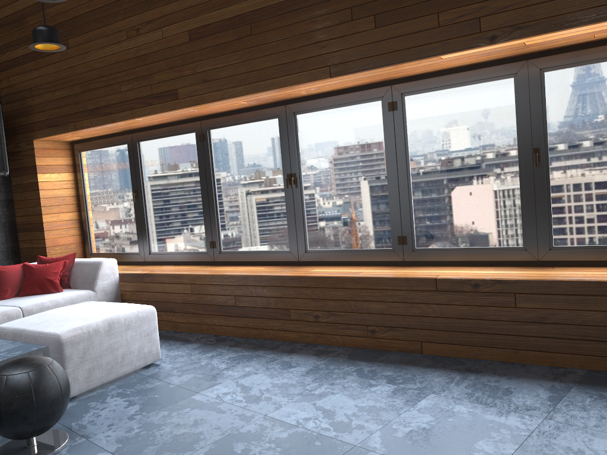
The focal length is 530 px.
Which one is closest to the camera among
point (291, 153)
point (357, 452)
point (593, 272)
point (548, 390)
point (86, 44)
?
point (357, 452)

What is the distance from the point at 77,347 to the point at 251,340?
1418mm

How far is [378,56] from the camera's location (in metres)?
3.53

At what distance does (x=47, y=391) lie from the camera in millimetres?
2523

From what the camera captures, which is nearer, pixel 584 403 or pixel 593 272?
pixel 584 403

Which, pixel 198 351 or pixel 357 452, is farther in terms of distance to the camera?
pixel 198 351

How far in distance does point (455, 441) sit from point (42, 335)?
2502 mm

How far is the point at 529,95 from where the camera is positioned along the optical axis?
3494 mm

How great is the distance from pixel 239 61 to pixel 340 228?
1562 millimetres

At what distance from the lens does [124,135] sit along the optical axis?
218 inches

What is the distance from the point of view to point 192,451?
2490 mm

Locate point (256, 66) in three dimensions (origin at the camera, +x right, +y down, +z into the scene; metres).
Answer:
(-0.36, -1.23, 4.04)

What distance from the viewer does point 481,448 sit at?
2290 mm

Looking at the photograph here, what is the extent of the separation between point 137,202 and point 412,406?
3.81m

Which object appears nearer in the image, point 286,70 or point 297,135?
point 286,70

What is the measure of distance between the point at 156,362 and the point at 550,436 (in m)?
2.69

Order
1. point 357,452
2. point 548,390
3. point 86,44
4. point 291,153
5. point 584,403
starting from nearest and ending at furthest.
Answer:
1. point 357,452
2. point 584,403
3. point 548,390
4. point 291,153
5. point 86,44

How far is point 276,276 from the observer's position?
4.15 metres

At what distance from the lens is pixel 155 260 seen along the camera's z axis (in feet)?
18.0

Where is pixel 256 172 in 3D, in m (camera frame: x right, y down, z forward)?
(-0.42, -0.49, 4.73)

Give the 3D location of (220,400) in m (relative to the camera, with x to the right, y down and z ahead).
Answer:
(-0.48, 1.02, 3.07)

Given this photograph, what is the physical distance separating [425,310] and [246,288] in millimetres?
1507

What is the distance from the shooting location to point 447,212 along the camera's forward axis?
3.88 m
